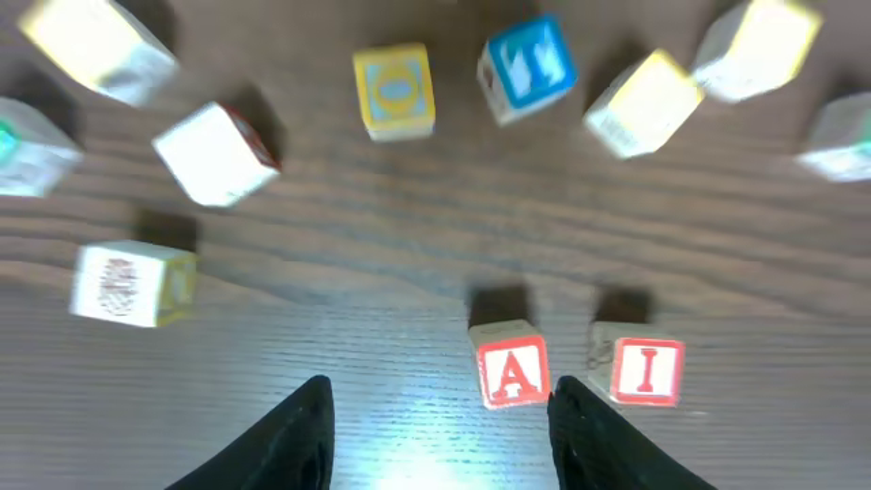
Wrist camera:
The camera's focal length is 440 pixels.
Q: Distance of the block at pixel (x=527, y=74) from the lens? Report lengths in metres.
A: 0.181
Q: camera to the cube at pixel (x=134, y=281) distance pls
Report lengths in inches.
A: 7.0
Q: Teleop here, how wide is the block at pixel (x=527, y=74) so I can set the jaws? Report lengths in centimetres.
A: 3.9
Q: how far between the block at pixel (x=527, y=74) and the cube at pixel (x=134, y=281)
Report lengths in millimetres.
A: 181
